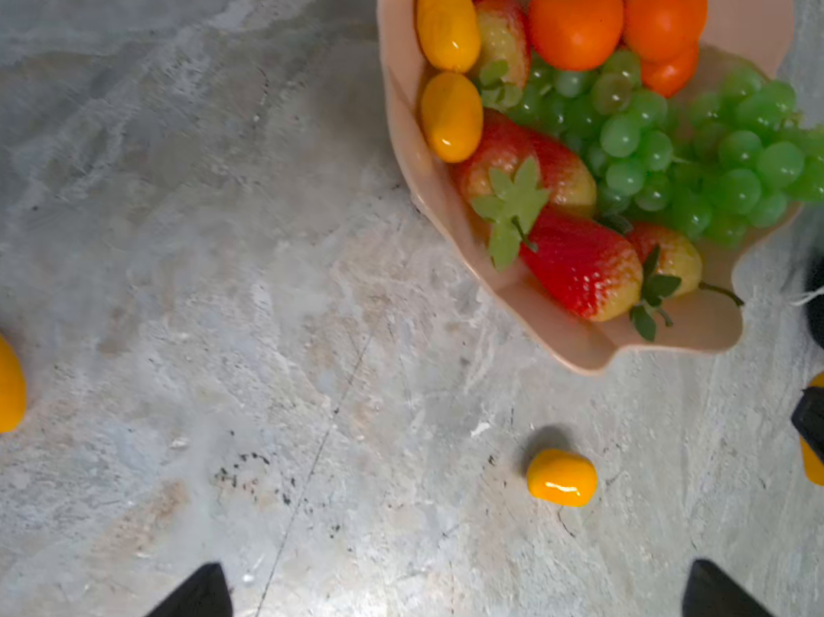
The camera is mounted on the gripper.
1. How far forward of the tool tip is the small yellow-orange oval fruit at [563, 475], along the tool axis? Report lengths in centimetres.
~12.8 cm
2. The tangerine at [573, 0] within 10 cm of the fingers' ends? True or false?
false
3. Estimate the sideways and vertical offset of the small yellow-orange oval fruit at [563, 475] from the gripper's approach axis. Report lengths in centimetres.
right 5.3 cm, down 10.6 cm
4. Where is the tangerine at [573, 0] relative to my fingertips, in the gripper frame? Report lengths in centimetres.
right 5.0 cm, up 9.2 cm, forward 18.9 cm
